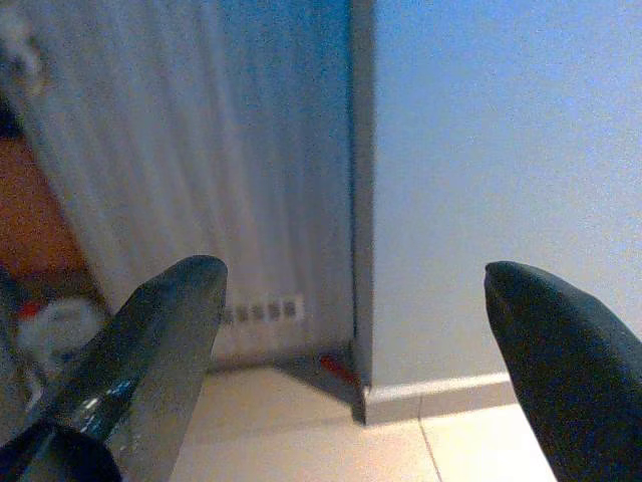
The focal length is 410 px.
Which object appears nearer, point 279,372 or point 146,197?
point 146,197

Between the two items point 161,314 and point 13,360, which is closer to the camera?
point 161,314

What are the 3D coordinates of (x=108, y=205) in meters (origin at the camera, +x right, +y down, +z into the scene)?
(-0.377, -0.068, 0.704)

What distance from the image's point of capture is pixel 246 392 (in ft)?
3.10

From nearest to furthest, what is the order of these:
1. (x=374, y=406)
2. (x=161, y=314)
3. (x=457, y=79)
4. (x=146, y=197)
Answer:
(x=161, y=314) < (x=457, y=79) < (x=146, y=197) < (x=374, y=406)

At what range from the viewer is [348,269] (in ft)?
2.75

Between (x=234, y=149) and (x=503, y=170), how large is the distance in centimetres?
42.1

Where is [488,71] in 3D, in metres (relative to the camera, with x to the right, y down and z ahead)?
(0.207, -0.218, 0.506)

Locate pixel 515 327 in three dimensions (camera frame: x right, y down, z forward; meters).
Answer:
(0.042, 0.018, 0.088)

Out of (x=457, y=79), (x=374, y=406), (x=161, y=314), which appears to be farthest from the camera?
(x=374, y=406)

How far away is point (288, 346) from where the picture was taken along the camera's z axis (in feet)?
3.10

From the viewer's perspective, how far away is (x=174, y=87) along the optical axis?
602 millimetres

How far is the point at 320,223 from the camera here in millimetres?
768

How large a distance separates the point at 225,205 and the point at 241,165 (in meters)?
0.09

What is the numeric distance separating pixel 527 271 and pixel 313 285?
768 mm

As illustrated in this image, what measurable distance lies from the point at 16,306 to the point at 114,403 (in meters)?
1.04

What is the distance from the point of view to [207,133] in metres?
0.65

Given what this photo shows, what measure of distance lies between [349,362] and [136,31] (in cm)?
79.3

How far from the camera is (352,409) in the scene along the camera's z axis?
0.90 meters

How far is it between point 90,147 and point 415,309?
0.62m

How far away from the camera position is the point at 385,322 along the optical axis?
762 mm

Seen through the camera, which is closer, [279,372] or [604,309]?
[604,309]

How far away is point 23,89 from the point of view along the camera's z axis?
59.7cm
